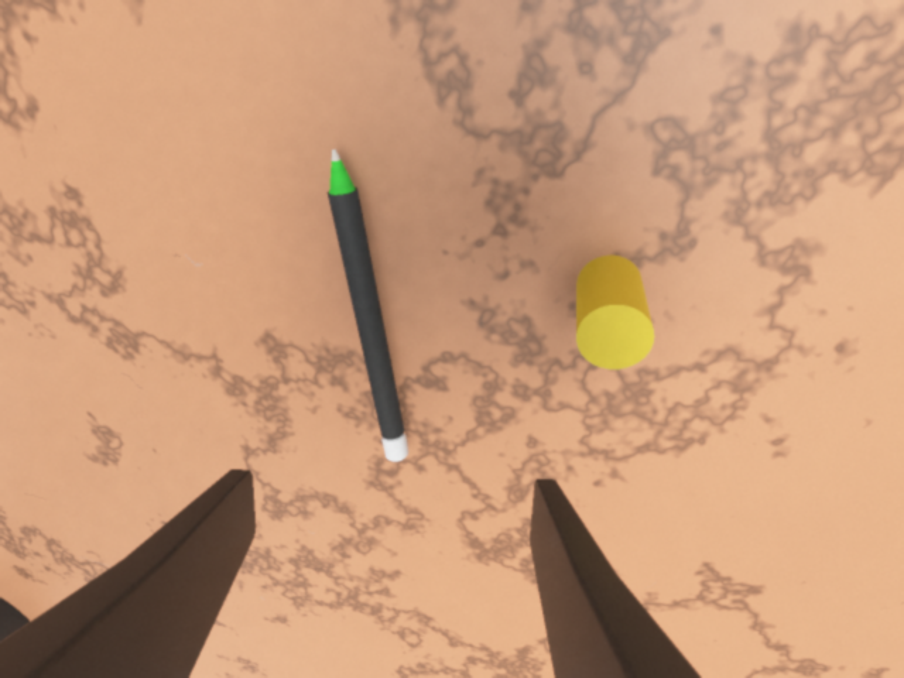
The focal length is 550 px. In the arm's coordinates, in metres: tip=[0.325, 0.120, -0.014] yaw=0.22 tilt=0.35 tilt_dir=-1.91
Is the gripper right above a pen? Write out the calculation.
Pen: at (366, 307)
Where the gripper would land: (446, 361)
Offset right in the picture: about -0.024 m
Offset up in the picture: about 0.022 m
Picture right, in the arm's axes = (cos(yaw), sin(yaw)) = (cos(0.22), sin(0.22)) = (0.976, 0.218)
Picture up, in the arm's axes = (-sin(yaw), cos(yaw)) = (-0.218, 0.976)
Move = offset right * picture right + offset up * picture up = -0.024 * (0.976, 0.218) + 0.022 * (-0.218, 0.976) = (-0.028, 0.016) m
Target = tip + move = (0.325, 0.120) + (-0.028, 0.016) = (0.297, 0.136) m
Distance to move = sqrt((-0.028)^2 + 0.016^2) = 0.032 m
Lined up (within 0.02 m)? 0.032 >= 0.02, so no
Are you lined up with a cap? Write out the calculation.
Cap: at (612, 314)
Where the gripper would land: (446, 361)
Offset right in the picture: about 0.045 m
Offset up in the picture: about 0.040 m
Picture right, in the arm's axes = (cos(yaw), sin(yaw)) = (cos(0.22), sin(0.22)) = (0.976, 0.218)
Picture up, in the arm's axes = (-sin(yaw), cos(yaw)) = (-0.218, 0.976)
Move = offset right * picture right + offset up * picture up = 0.045 * (0.976, 0.218) + 0.040 * (-0.218, 0.976) = (0.035, 0.049) m
Target = tip + move = (0.325, 0.120) + (0.035, 0.049) = (0.360, 0.169) m
Distance to move = sqrt(0.035^2 + 0.049^2) = 0.060 m
Lined up (within 0.02 m)? 0.060 >= 0.02, so no
